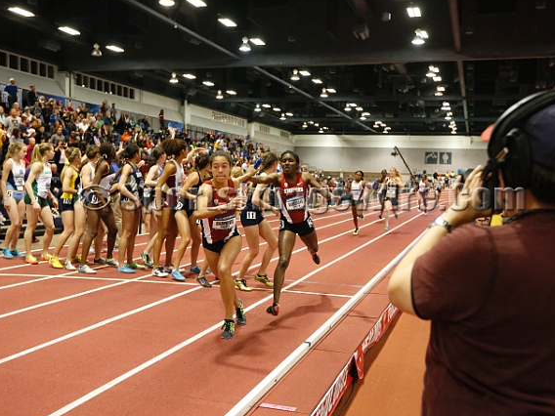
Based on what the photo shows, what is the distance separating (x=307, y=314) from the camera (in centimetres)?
655

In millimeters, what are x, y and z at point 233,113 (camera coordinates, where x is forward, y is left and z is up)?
(41200, 3582, 7645)

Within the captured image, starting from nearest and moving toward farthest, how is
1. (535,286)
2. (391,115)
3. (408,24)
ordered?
(535,286) → (408,24) → (391,115)

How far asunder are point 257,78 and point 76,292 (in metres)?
21.9

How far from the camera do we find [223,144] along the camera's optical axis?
31905 millimetres

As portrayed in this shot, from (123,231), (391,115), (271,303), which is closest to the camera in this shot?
(271,303)

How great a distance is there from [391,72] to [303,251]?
1714cm

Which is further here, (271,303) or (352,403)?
(271,303)

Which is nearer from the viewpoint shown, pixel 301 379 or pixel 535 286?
pixel 535 286

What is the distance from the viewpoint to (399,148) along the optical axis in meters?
54.7

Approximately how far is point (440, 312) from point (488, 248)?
0.19 m

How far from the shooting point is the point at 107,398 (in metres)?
4.14

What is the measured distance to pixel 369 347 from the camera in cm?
501

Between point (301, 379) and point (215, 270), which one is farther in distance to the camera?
point (215, 270)

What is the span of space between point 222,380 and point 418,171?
52.4 metres

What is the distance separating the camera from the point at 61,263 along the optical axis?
967cm

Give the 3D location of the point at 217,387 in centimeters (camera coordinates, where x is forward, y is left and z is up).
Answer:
(433, 51, -152)

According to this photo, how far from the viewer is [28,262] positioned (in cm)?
957

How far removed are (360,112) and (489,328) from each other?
39.9 m

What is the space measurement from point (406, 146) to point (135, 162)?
48887 millimetres

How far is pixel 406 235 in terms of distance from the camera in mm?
15909

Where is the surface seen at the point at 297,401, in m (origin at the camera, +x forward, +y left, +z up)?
(3.96, -0.16, -1.51)

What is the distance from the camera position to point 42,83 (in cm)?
2247
